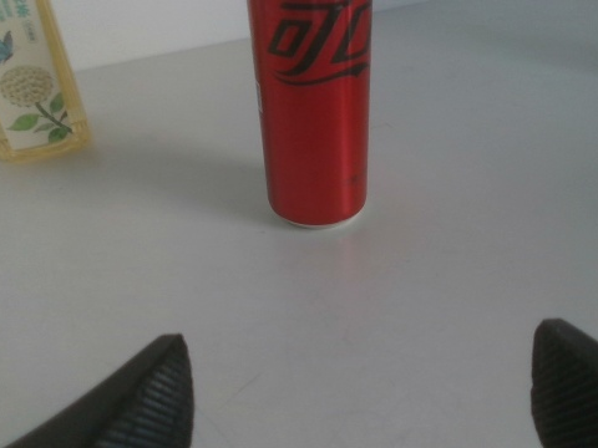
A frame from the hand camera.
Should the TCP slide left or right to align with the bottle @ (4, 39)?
It's left for the bottle @ (4, 39).
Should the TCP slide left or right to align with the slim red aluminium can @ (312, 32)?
It's left for the slim red aluminium can @ (312, 32).
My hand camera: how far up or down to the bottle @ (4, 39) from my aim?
You need 5.5 cm up.
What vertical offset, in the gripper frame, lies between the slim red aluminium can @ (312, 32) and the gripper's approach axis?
6.2 cm up in the wrist view.
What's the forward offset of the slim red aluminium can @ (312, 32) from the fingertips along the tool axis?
Close to 14.7 cm.
